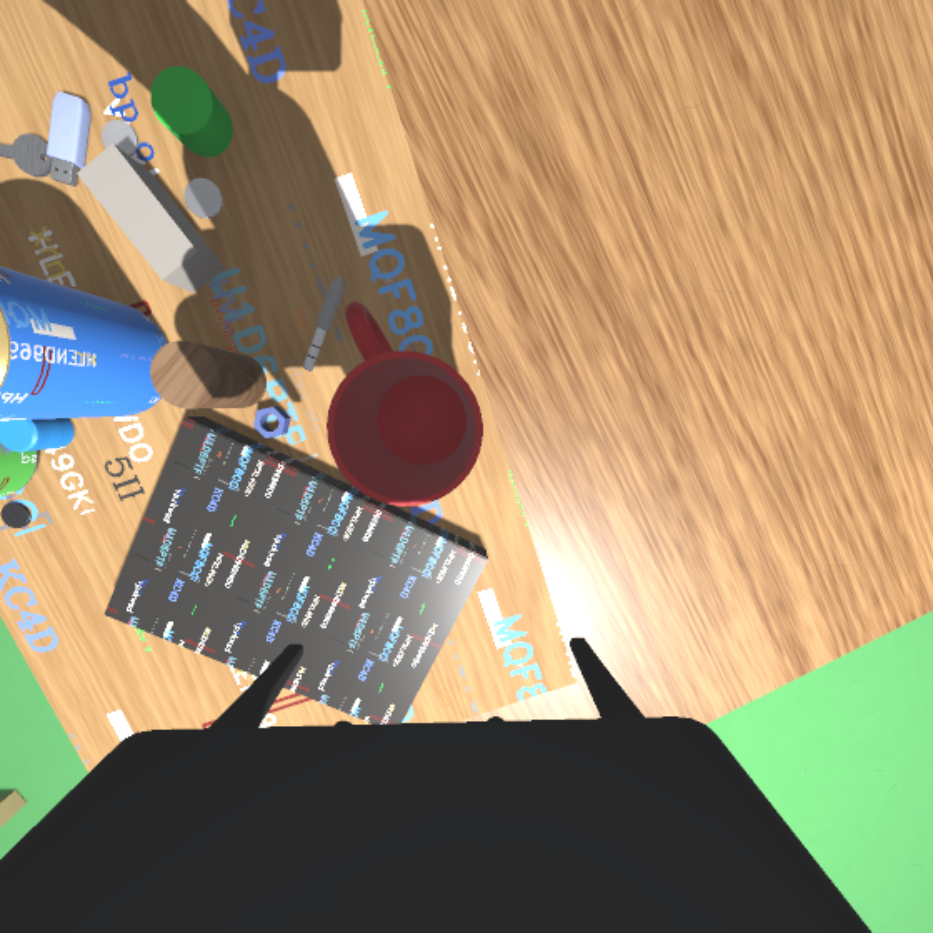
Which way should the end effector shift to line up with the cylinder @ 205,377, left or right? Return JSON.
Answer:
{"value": "left"}
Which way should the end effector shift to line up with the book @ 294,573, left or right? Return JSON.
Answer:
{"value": "left"}
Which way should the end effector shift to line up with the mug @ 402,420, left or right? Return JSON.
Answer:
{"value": "left"}
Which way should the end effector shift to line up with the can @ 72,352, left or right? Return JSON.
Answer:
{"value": "left"}
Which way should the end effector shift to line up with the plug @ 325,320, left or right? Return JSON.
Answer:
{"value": "left"}
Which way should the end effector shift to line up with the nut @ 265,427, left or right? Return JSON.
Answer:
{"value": "left"}
